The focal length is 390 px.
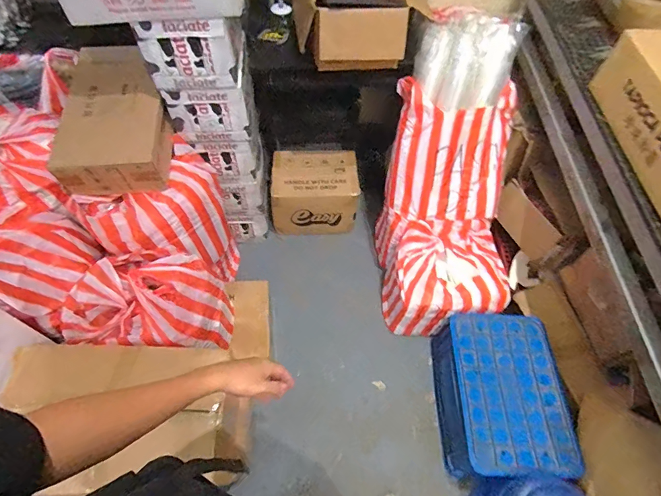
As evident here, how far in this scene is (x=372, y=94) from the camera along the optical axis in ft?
5.74

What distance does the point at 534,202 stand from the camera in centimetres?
154.9

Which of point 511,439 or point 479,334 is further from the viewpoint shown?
point 479,334

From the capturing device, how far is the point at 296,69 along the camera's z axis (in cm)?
151.3

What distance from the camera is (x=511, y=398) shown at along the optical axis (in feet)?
4.11

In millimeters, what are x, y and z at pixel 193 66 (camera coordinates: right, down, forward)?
(-370, -490, 1044)

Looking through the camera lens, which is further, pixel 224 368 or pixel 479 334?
pixel 479 334

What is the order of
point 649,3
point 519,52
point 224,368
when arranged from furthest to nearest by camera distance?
point 519,52
point 649,3
point 224,368

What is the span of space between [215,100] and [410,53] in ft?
2.60

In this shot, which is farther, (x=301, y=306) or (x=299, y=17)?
(x=301, y=306)

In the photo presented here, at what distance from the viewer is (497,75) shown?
3.952ft

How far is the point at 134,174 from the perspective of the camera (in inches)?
41.30

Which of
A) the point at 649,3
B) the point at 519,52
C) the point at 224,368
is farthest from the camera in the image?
the point at 519,52

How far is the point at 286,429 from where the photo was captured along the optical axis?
1.40 metres

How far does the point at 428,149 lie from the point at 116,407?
3.721 feet

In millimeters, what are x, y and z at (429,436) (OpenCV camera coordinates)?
(350, 663, 1361)

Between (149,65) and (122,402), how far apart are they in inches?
36.56

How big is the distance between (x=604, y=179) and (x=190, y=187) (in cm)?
120.9

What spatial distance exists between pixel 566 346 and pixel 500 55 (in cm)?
102.5

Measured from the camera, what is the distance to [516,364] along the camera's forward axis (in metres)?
1.32

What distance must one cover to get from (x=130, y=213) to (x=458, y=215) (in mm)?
1080

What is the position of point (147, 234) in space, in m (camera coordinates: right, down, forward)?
(-0.531, -0.038, 1.118)

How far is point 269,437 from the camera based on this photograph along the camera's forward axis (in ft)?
4.52
